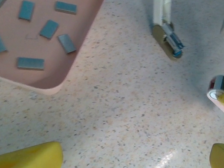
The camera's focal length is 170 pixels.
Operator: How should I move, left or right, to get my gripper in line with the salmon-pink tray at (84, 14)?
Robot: left
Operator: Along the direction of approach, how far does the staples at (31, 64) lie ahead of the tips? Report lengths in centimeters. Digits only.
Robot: 11.5
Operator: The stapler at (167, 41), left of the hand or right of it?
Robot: right
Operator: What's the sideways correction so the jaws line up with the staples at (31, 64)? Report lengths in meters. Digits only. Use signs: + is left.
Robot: 0.122
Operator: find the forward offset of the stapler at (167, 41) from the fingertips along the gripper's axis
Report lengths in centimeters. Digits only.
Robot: 21.1
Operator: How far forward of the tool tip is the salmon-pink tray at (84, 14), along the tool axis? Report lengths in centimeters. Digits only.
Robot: 19.5
